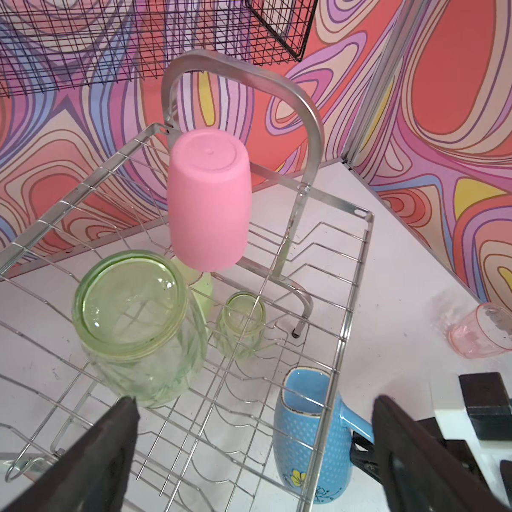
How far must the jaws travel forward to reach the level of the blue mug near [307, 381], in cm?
Roughly 13.3 centimeters

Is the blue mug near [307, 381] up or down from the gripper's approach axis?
Down

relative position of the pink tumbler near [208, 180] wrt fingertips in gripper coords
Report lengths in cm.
3.1 centimeters left, 3.9 centimeters up, 14.4 centimeters forward

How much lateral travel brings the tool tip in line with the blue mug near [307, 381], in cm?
5.4 centimeters right

